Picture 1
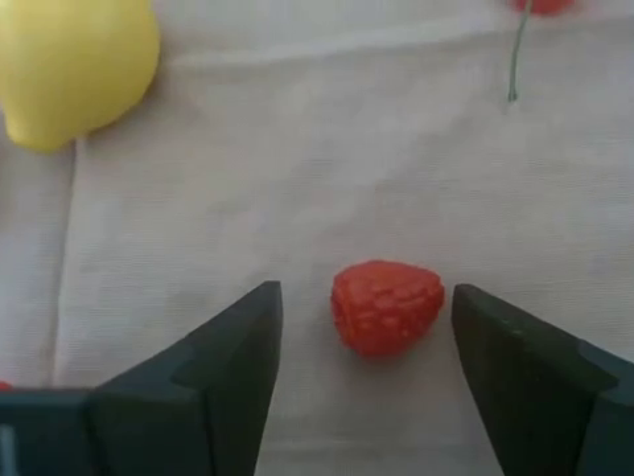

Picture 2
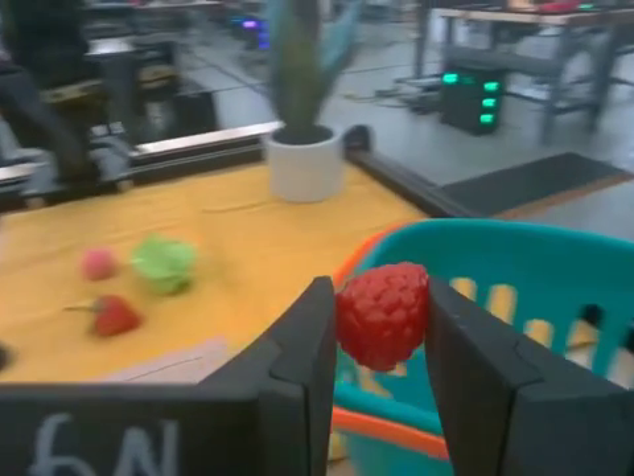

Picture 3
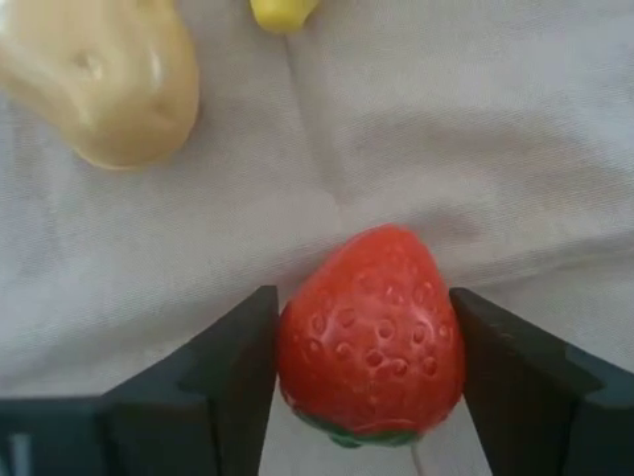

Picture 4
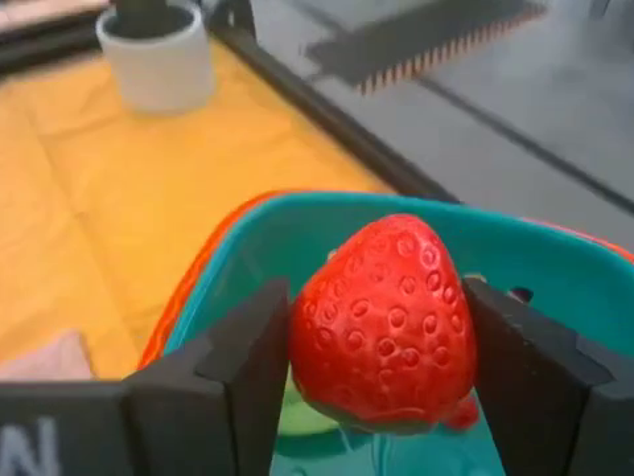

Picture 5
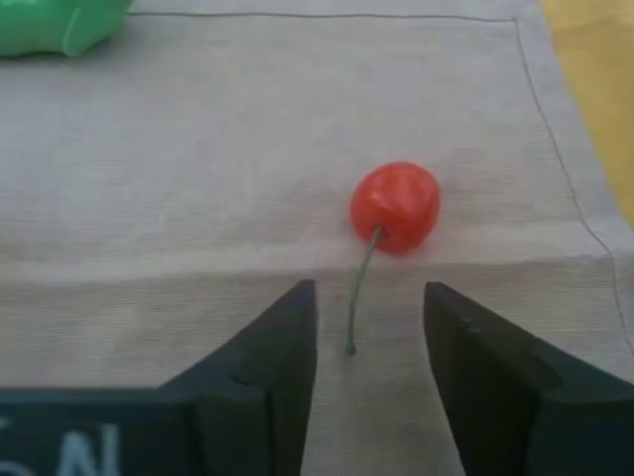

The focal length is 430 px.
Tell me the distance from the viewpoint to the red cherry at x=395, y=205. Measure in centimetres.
about 11.6 cm
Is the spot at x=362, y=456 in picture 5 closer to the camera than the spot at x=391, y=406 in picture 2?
yep
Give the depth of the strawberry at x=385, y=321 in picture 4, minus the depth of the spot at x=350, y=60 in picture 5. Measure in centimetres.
-7.1 cm
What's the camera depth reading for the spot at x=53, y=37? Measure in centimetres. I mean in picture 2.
about 33.5 cm
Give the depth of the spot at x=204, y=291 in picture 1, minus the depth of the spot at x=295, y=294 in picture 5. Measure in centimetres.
2.6 cm
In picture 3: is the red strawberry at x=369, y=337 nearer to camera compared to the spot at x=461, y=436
yep
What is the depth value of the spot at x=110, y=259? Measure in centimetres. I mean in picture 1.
about 12.9 cm
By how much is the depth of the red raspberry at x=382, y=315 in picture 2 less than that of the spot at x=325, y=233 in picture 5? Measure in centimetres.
3.4 cm
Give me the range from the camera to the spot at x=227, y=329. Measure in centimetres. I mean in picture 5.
about 11.6 cm
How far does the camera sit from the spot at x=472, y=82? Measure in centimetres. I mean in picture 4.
about 198.3 cm
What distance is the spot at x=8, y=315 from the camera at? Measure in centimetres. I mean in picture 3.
about 13.1 cm
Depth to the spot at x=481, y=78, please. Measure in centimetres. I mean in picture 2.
about 307.5 cm
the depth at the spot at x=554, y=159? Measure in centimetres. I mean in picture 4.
about 165.4 cm
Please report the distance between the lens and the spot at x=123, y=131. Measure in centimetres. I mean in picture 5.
about 13.9 cm
